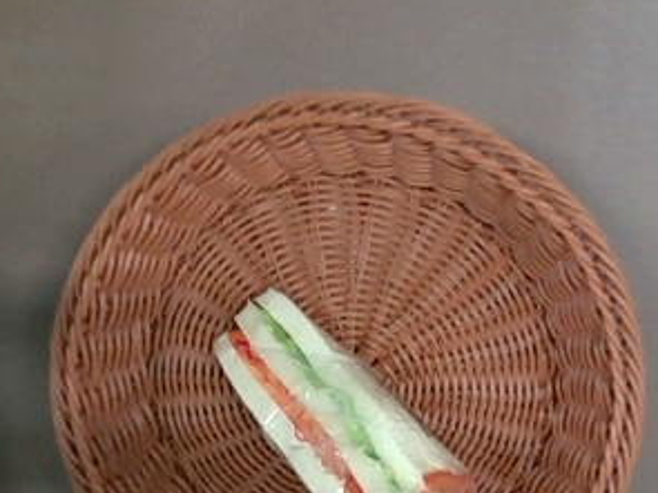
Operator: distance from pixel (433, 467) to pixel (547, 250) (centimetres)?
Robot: About 12.2 cm, straight-line.
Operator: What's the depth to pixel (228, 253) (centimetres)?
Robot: 46.1 cm or so.
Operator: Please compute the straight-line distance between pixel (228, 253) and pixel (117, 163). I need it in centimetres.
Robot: That's roughly 7.8 cm.
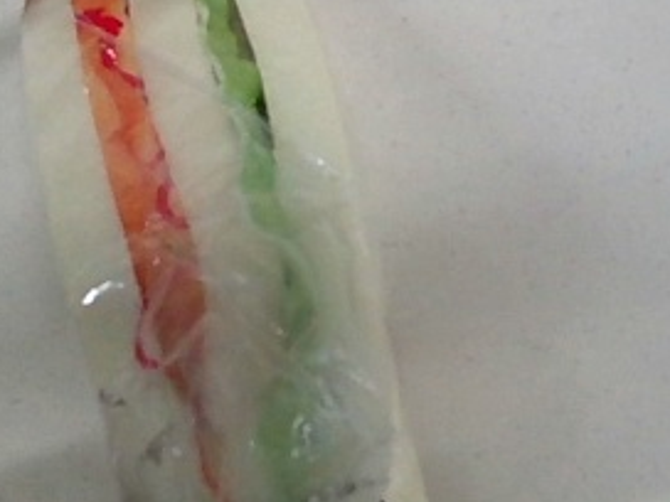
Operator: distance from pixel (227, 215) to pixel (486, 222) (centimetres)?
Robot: About 7.3 cm, straight-line.
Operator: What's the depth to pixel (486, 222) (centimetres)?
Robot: 19.3 cm or so.
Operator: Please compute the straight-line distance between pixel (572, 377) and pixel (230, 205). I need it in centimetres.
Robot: That's roughly 9.5 cm.
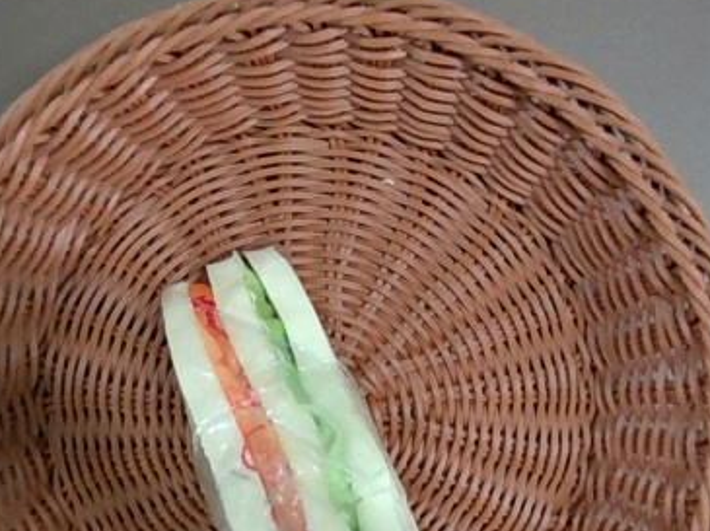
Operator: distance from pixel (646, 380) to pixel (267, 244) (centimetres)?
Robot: About 14.7 cm, straight-line.
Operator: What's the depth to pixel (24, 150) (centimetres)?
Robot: 24.9 cm or so.
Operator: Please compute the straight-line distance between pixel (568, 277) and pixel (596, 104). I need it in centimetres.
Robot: That's roughly 7.0 cm.
